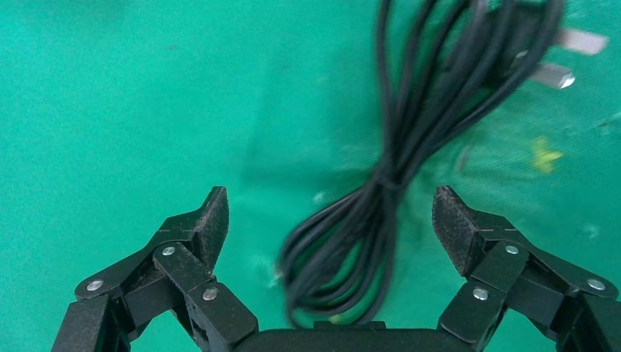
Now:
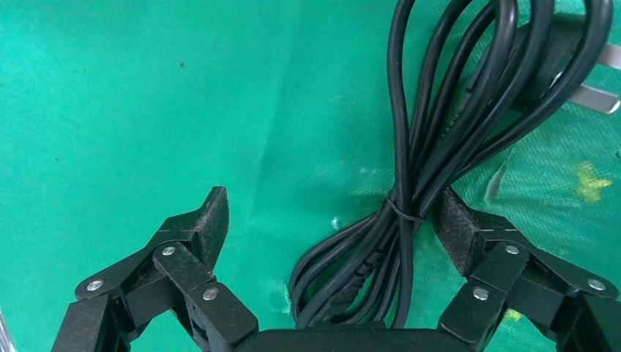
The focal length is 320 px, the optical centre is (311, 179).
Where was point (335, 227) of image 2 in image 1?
[319, 202]
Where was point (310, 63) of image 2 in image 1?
[297, 46]
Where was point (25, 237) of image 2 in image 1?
[4, 222]
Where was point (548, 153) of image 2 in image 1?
[509, 129]
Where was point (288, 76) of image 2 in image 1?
[276, 59]
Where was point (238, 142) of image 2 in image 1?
[227, 122]
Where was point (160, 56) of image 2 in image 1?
[151, 38]
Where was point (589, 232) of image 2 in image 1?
[543, 200]
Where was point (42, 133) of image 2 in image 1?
[25, 115]
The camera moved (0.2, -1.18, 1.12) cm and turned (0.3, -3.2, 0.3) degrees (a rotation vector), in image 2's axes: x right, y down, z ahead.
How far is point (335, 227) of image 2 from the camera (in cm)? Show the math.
Same point in image 1: (319, 202)
Lens distortion: small
Without the rotation = (319, 202) rotated by (-0.3, 3.2, -0.3) degrees = (337, 204)
Disparity in y = 204 - 227 = -23 px
Pixels from centre = 204 - 179 = 25 px
Depth = (focal length · move down - pixels from centre · move ahead) / disparity = (320 · (-1.18) - 25 · 1.12) / (-23) = (-377.6 - 28) / (-23) = -405.6 / (-23) = 17.6 cm
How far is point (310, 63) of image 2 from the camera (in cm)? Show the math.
Same point in image 1: (297, 46)
Lens distortion: small
Without the rotation = (297, 46) rotated by (-0.3, 3.2, -0.3) degrees = (314, 48)
Disparity in y = 48 - 63 = -15 px
Pixels from centre = 48 - 179 = -131 px
Depth = (focal length · move down - pixels from centre · move ahead) / disparity = (320 · (-1.18) - (-131) · 1.12) / (-15) = (-377.6 - (-146.72)) / (-15) = -230.88 / (-15) = 15.4 cm
